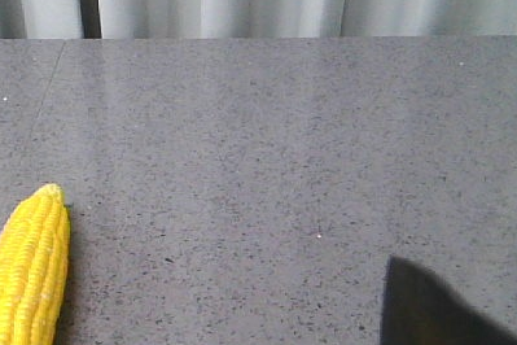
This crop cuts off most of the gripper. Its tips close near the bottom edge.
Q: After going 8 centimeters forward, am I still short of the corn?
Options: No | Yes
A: Yes
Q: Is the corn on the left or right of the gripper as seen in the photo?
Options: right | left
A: left
